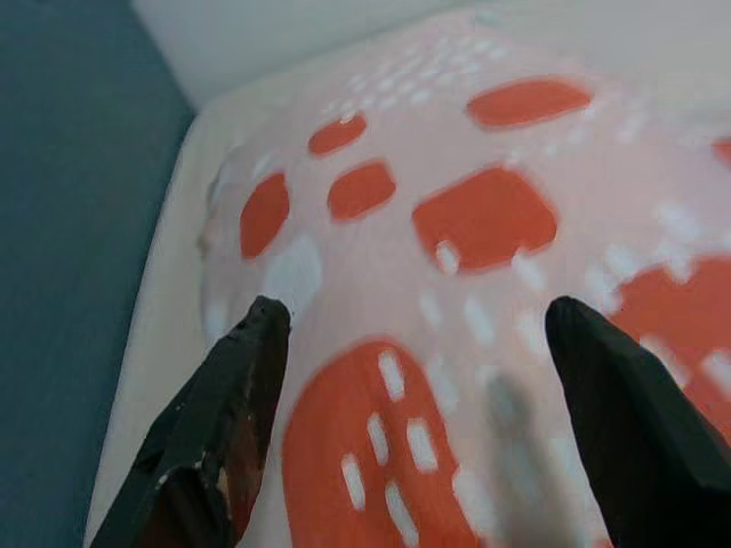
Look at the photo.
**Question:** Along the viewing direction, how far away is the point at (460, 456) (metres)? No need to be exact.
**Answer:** approx. 0.14 metres

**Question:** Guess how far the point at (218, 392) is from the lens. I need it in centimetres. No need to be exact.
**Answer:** approx. 7 centimetres

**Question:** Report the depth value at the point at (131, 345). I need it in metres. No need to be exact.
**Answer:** approx. 0.47 metres

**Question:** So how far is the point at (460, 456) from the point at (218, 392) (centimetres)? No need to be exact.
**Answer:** approx. 9 centimetres

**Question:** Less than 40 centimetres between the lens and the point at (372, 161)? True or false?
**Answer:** true

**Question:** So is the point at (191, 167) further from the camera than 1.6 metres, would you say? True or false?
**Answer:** false

